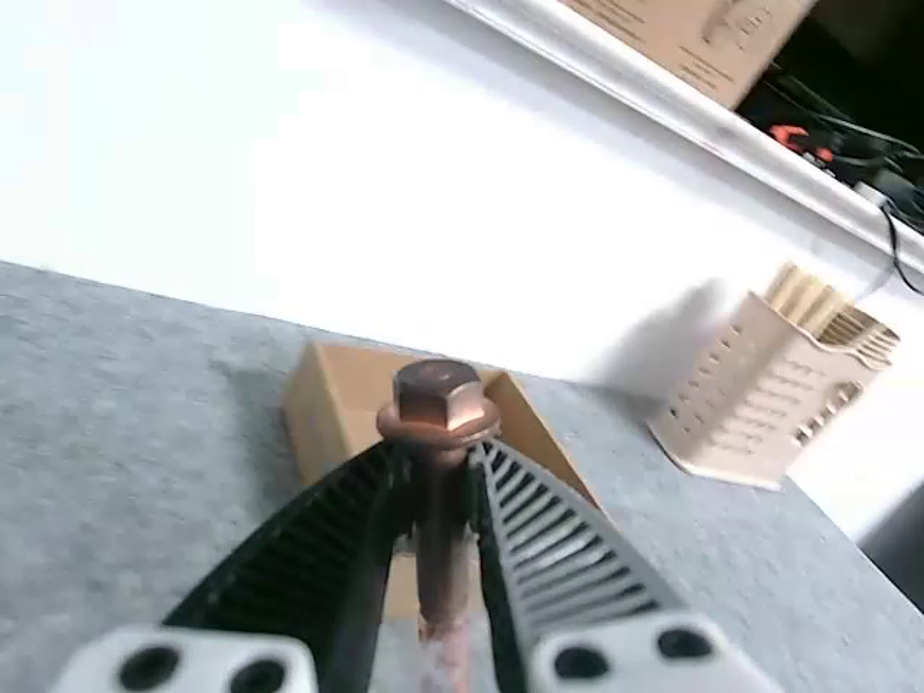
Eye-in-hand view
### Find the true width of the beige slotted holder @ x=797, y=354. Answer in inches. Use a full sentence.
The breadth of the beige slotted holder @ x=797, y=354 is about 4.9 inches.

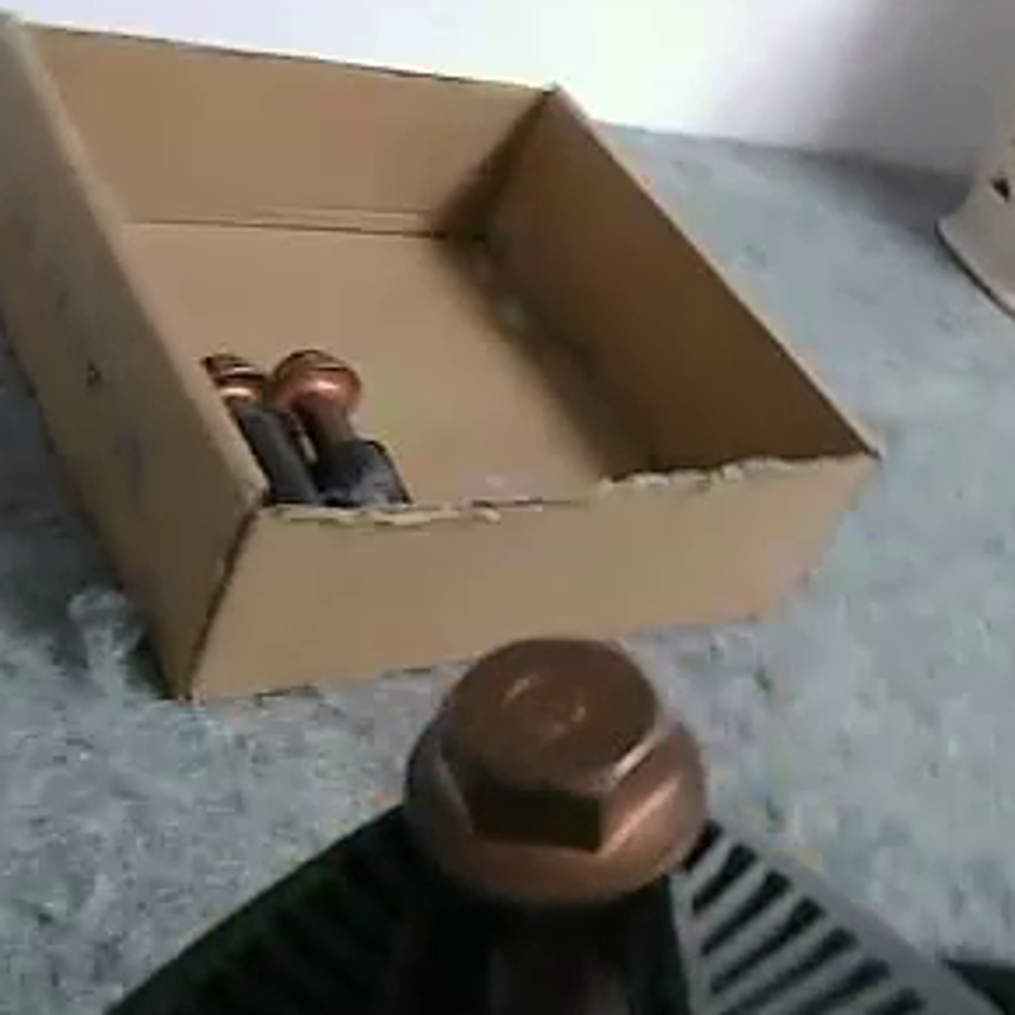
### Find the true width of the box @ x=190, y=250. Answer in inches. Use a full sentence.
The breadth of the box @ x=190, y=250 is about 7.2 inches.

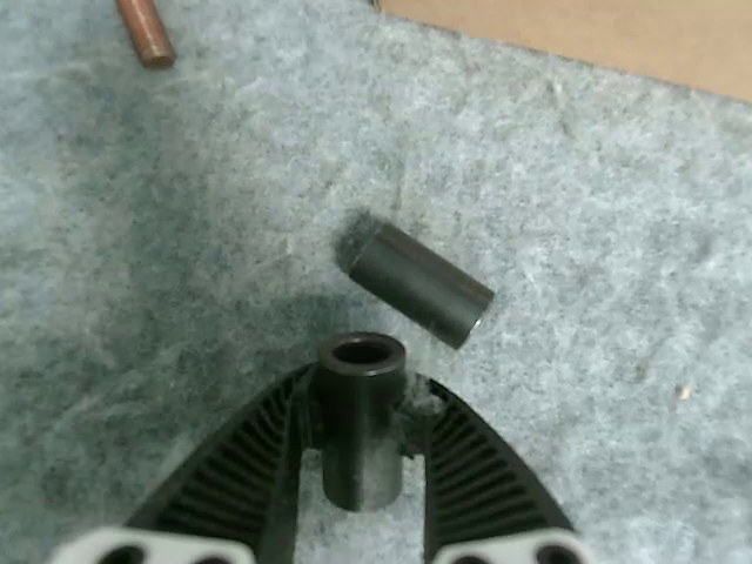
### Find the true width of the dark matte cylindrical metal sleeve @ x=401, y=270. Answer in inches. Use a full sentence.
The breadth of the dark matte cylindrical metal sleeve @ x=401, y=270 is about 0.6 inches.

